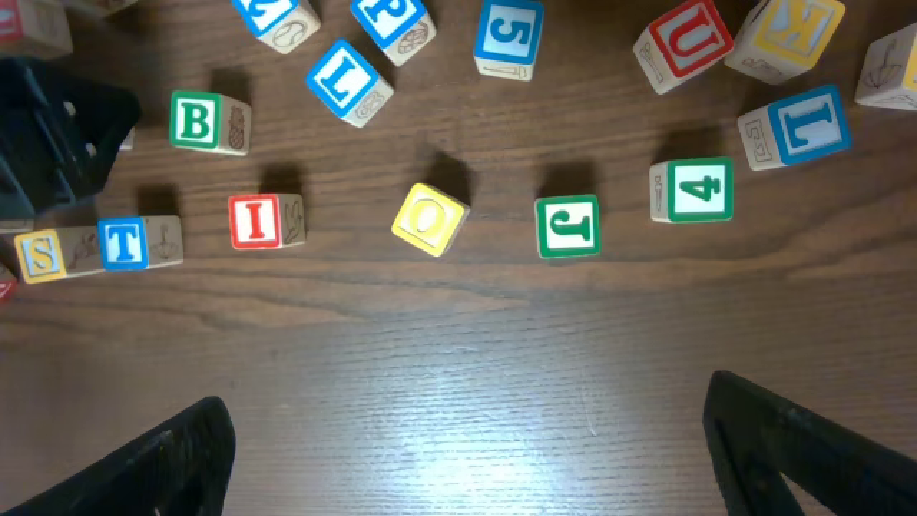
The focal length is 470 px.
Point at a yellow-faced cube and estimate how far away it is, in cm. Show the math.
Position in the image: (431, 215)
Edges: (402, 205), (457, 234)
Apparent span = sqrt((457 - 402)^2 + (234 - 205)^2) = 62 px
Actual span: about 3.2 cm
Distance from the camera = focal length * actual span / apparent span = 470 * 3.2 / 62 = 24.3 cm
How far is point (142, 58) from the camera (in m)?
0.286
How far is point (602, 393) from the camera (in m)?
0.269
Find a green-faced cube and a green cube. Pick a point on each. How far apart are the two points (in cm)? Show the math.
Green-faced cube: at (689, 181), depth: about 22.2 cm
Green cube: at (211, 119), depth: about 25.1 cm
Offset across the image: about 24.8 cm
Depth offset = 25.1 - 22.2 = 2.9 cm
Total distance = sqrt(offset across the image^2 + depth offset^2) = sqrt(24.8^2 + 2.9^2) = 25.0 cm
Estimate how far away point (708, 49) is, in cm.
21.5
